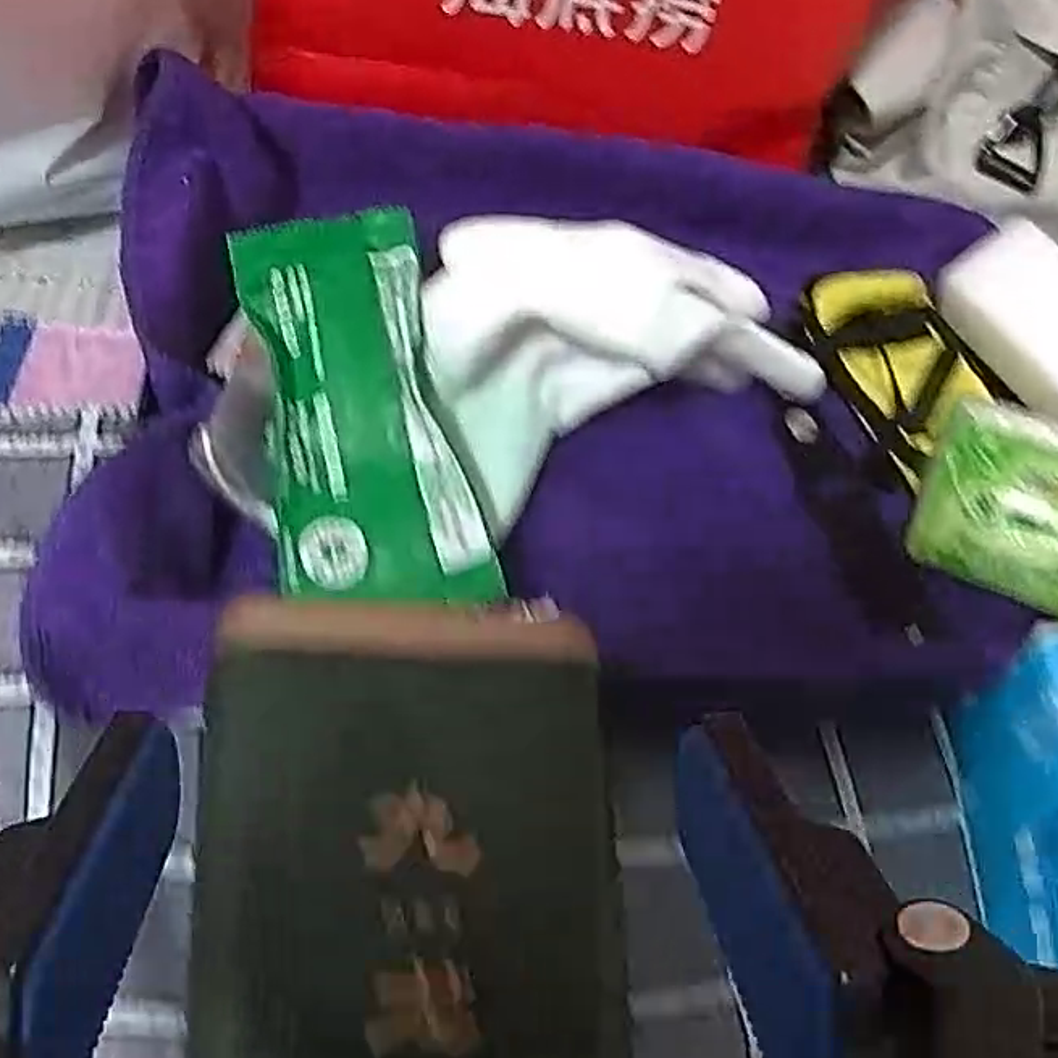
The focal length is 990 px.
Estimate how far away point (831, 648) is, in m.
0.24
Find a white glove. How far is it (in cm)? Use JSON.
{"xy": [590, 312], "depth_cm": 26.7}
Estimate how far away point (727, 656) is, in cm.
23.4
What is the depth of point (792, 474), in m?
0.31
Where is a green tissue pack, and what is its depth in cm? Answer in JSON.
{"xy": [1034, 506], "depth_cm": 26.5}
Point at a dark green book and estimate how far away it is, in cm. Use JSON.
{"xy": [412, 910], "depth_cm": 16.0}
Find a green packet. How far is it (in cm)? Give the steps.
Location: (364, 409)
Endpoints: (262, 433), (437, 404)
Span in the image = √((437 - 262)² + (433 - 404)²) = 177 px
Real span ≈ 4.8 cm
Depth = focal length × real span / span in the image = 990 × 4.8 / 177 = 26.8 cm
